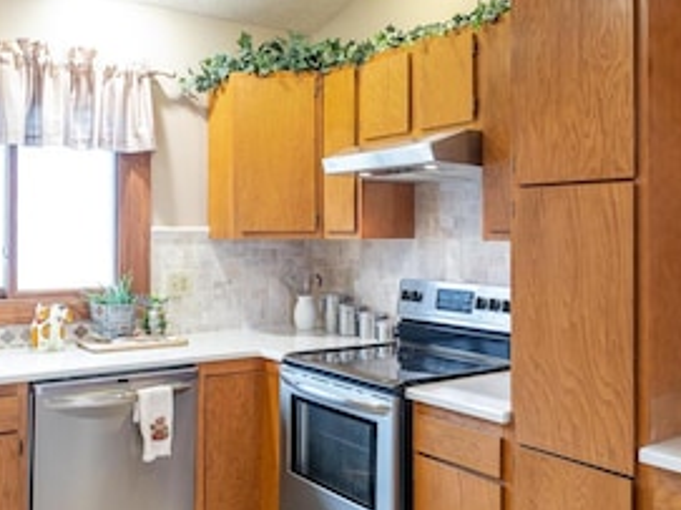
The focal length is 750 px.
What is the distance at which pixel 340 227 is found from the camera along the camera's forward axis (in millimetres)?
3502

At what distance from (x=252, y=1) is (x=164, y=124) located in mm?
762

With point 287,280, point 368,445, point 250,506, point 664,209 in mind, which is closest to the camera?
point 664,209

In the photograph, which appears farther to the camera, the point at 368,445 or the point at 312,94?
the point at 312,94

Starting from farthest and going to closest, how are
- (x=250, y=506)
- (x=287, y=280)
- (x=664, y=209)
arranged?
(x=287, y=280), (x=250, y=506), (x=664, y=209)

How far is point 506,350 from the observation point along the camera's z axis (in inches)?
114

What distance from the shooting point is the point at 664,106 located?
1.78 m

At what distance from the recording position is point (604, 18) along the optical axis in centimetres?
186

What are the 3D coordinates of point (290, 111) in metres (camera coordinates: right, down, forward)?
(-0.22, -0.68, 3.65)

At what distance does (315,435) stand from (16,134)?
6.07 feet

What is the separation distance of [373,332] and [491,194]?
123 cm

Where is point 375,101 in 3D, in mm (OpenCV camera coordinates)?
(165, -658, 3234)

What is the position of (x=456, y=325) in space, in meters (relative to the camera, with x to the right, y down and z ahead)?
(0.50, 0.30, 3.15)

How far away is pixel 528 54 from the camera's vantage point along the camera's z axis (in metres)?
2.10

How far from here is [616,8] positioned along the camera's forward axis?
182 centimetres

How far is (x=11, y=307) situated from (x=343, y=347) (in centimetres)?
148

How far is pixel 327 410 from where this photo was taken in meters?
2.87

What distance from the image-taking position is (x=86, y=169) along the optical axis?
12.5 feet

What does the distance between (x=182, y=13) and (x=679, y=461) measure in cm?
325

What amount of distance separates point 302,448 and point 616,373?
5.03ft

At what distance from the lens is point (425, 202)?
137 inches

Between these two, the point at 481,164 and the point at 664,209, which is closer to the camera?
the point at 664,209
